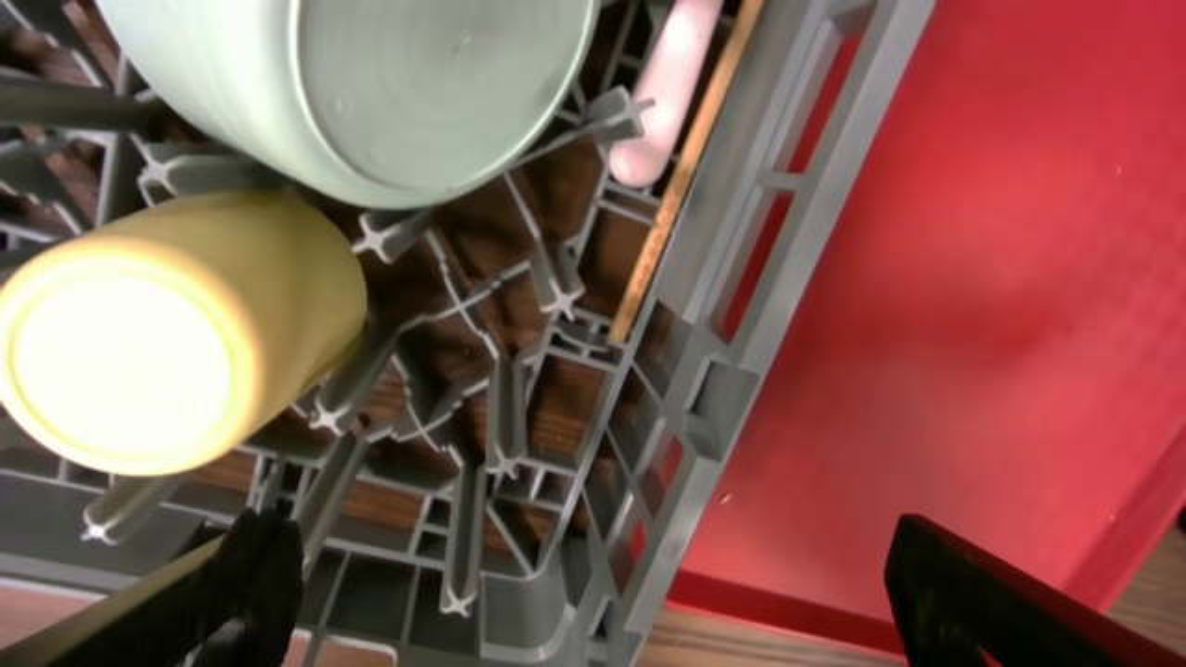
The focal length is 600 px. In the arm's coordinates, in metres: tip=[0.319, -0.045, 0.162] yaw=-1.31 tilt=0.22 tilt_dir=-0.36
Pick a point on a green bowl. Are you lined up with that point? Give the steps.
Green bowl: pixel (353, 84)
Where the gripper would land: (541, 305)
Error right in the image ≈ -0.043 m
Error up in the image ≈ 0.073 m
Image right, in the arm's axes = (cos(yaw), sin(yaw)) = (cos(-1.31), sin(-1.31)) = (0.258, -0.966)
Image up, in the arm's axes = (-sin(yaw), cos(yaw)) = (0.966, 0.258)
Move = error right · image right + error up · image up = -0.043 · (0.258, -0.966) + 0.073 · (0.966, 0.258) = (0.059, 0.060) m
Goal = tip + move = (0.319, -0.045) + (0.059, 0.060) = (0.378, 0.015) m
Distance to move = √(0.059² + 0.060²) = 0.084 m
Lined up (within 0.02 m)? 0.084 ≥ 0.02, so no
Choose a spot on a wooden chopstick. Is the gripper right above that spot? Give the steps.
Wooden chopstick: pixel (684, 186)
Where the gripper would land: (541, 305)
Error right in the image ≈ 0.054 m
Error up in the image ≈ 0.050 m
Image right, in the arm's axes = (cos(yaw), sin(yaw)) = (cos(-1.31), sin(-1.31)) = (0.258, -0.966)
Image up, in the arm's axes = (-sin(yaw), cos(yaw)) = (0.966, 0.258)
Move = error right · image right + error up · image up = 0.054 · (0.258, -0.966) + 0.050 · (0.966, 0.258) = (0.062, -0.039) m
Goal = tip + move = (0.319, -0.045) + (0.062, -0.039) = (0.381, -0.084) m
Distance to move = √(0.062² + (-0.039)²) = 0.073 m
Lined up (within 0.02 m)? 0.073 ≥ 0.02, so no
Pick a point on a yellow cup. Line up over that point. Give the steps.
Yellow cup: pixel (160, 334)
Where the gripper would land: (541, 305)
Error right in the image ≈ -0.087 m
Error up in the image ≈ 0.022 m (as if seen from straight overhead; perspective puts the point's pixel below the landing spot)
Image right, in the arm's axes = (cos(yaw), sin(yaw)) = (cos(-1.31), sin(-1.31)) = (0.258, -0.966)
Image up, in the arm's axes = (-sin(yaw), cos(yaw)) = (0.966, 0.258)
Move = error right · image right + error up · image up = -0.087 · (0.258, -0.966) + 0.022 · (0.966, 0.258) = (-0.001, 0.090) m
Goal = tip + move = (0.319, -0.045) + (-0.001, 0.090) = (0.318, 0.045) m
Distance to move = √((-0.001)² + 0.090²) = 0.090 m
Lined up before the move (within 0.02 m)? 0.090 ≥ 0.02, so no
